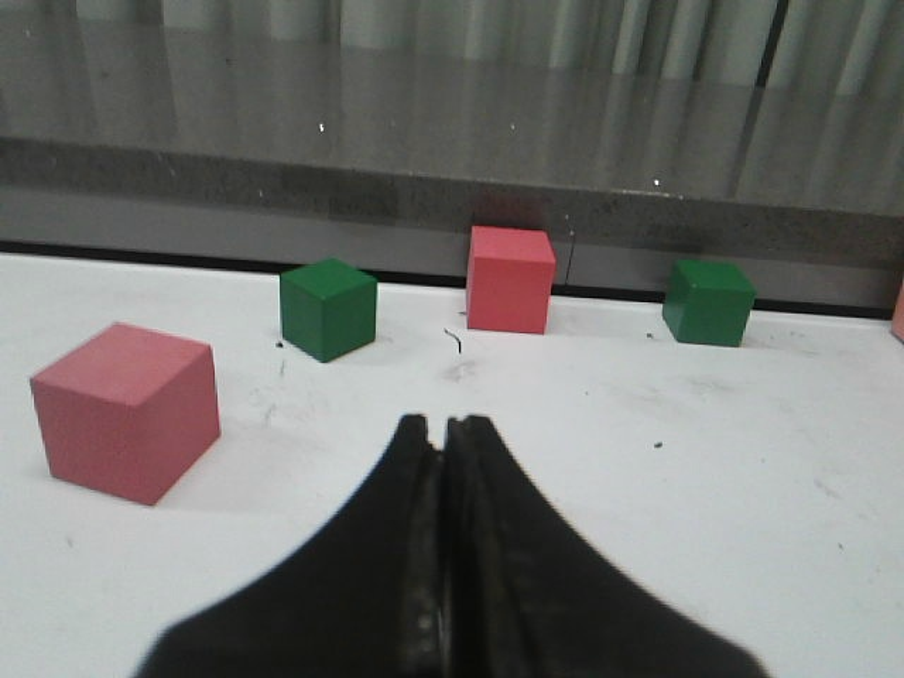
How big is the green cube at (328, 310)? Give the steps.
True size: about 7.2 cm
Endpoints: (328, 260), (328, 360)
Size in pixels = 360 - 260 = 100 px
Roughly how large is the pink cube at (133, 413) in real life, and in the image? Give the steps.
True size: about 9.4 cm
Endpoints: (33, 389), (218, 434)
Size in pixels = sqrt((218 - 33)^2 + (434 - 389)^2) = 190 px
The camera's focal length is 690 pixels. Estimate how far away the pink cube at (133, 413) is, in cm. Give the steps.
Depth = focal length * true size / size in pixels = 690 * 9.4 / 190 = 34.1 cm
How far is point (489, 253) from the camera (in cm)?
50.2
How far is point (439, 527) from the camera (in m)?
0.102
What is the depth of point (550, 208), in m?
0.554
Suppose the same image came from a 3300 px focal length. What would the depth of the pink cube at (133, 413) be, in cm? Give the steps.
Depth = focal length * true size / size in pixels = 3300 * 9.4 / 190 = 163.3 cm
